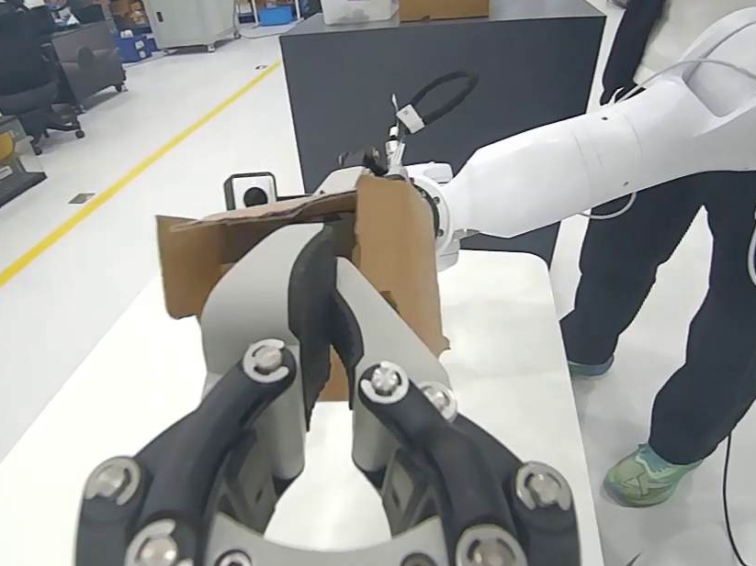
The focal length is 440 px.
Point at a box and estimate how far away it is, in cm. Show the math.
Location: (440, 0)
Opposite edges: (400, 5), (490, 0)
Size in the image = √((490 - 400)² + (5 - 0)²) = 90 px
Actual size ≈ 20.3 cm
Distance = focal length · actual size / size in the image = 440 · 20.3 / 90 = 99.2 cm
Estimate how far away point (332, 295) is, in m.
0.121
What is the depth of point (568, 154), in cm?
37.5
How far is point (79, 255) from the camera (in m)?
2.024
